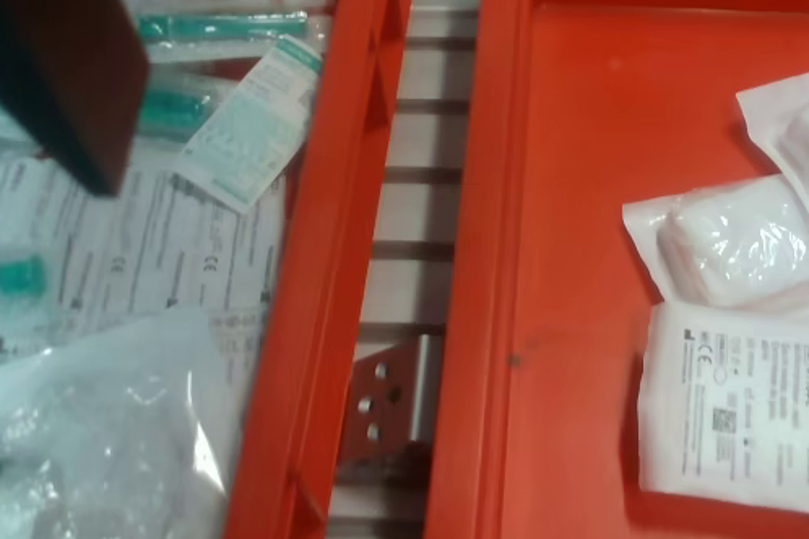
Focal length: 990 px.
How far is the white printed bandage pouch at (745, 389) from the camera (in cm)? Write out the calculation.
Physical size ≈ 6.8 cm
Edges: (732, 501), (755, 316)
Size in pixels = √((755 - 732)² + (501 - 316)²) = 186 px
Distance from the camera = focal length · physical size / size in pixels = 990 · 6.8 / 186 = 36.2 cm
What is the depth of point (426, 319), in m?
0.41
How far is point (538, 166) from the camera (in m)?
0.45
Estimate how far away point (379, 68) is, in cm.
41.7
